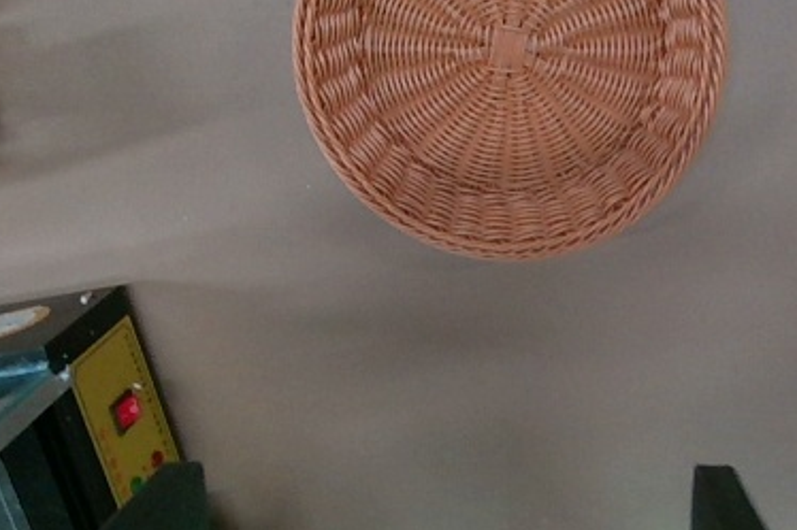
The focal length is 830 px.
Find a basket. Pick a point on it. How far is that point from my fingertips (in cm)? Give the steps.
Where the fingertips would meet: at (455, 477), depth ~ 16.3 cm
Basket: at (508, 20), depth ~ 59.0 cm
Ahead = object depth - fingertip depth = 59.0 - 16.3 = 42.7 cm
Right of the fingertips ~ 0.6 cm
Down from the fingertips ~ -19.0 cm
Total distance = sqrt(ahead**2 + right**2 + down**2) = sqrt(42.7**2 + 0.6**2 + (-19.0)**2) = 46.7 cm
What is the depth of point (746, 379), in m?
0.69
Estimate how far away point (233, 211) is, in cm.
65.4
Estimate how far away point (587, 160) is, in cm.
61.9
